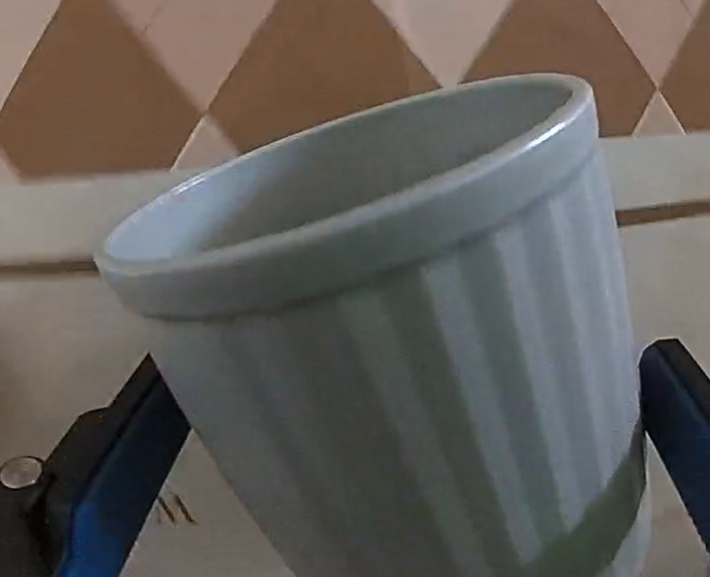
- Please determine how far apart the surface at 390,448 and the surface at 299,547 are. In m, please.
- 0.031 m
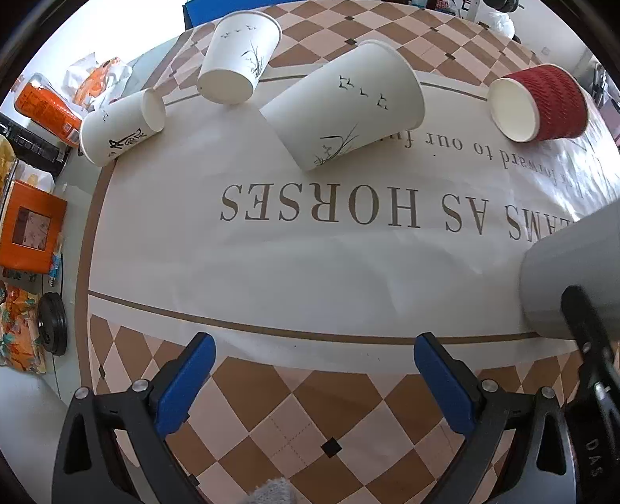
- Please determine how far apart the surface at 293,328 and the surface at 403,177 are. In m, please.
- 0.131 m
